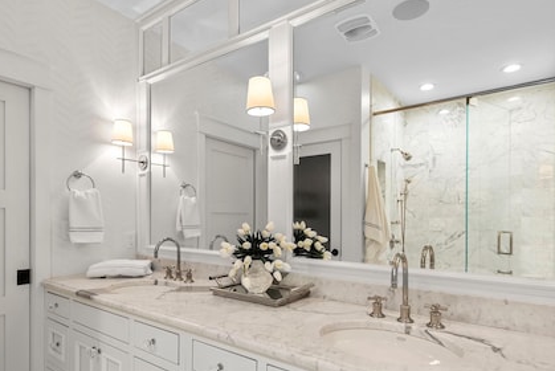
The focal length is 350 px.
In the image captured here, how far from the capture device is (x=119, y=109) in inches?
106

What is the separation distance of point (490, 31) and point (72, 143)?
246cm

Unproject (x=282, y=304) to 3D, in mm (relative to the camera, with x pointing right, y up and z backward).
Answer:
(24, -537, -1508)

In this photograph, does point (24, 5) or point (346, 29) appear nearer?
point (346, 29)

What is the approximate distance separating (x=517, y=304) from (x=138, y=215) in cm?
249

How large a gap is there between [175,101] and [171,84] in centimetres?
14

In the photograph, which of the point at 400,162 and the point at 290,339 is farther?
the point at 400,162

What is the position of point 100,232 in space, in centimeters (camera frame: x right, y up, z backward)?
(-122, -34, -238)

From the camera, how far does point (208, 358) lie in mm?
1211

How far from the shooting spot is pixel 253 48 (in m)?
2.08

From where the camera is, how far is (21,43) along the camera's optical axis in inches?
87.0

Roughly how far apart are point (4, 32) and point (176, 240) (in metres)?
1.59

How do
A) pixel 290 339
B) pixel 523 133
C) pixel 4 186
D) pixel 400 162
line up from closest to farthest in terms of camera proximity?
pixel 290 339, pixel 523 133, pixel 400 162, pixel 4 186

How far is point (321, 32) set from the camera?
71.3 inches

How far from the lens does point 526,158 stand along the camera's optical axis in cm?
124

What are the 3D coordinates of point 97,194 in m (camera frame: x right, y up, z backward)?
(-1.24, -0.07, -2.40)

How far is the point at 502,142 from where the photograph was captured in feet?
4.25

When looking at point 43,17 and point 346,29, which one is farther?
point 43,17

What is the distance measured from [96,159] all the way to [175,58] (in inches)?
36.5

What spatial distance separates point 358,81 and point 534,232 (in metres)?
0.96

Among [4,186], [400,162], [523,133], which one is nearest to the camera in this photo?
[523,133]

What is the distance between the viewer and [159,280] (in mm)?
2189

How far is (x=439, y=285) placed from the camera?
1.36 meters
